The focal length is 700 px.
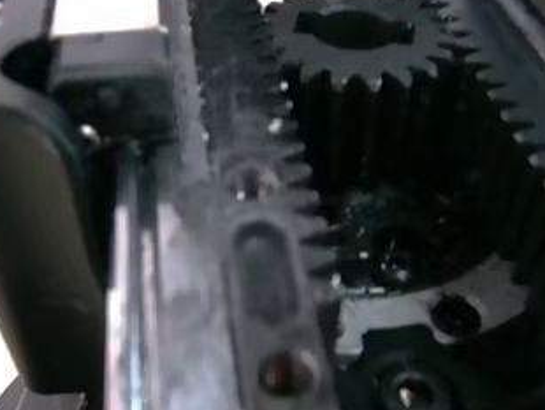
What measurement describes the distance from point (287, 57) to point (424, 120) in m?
0.014

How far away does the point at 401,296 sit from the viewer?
59 mm

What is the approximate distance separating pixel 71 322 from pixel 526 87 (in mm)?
43

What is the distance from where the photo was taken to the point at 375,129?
0.065m

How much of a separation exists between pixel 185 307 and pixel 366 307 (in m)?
0.019

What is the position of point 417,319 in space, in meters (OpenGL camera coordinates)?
(0.012, -0.010, -0.058)

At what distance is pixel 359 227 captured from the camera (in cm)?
6.7

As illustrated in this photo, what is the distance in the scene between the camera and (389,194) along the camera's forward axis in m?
0.068

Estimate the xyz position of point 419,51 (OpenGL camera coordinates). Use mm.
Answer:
(13, 14, -65)

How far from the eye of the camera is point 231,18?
2.44 inches

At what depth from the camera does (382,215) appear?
6.7 centimetres

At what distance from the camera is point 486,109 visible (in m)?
0.059

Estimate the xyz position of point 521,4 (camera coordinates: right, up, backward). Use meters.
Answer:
(0.023, 0.019, -0.066)

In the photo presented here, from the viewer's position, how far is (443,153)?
0.220 feet

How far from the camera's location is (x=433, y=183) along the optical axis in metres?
0.069
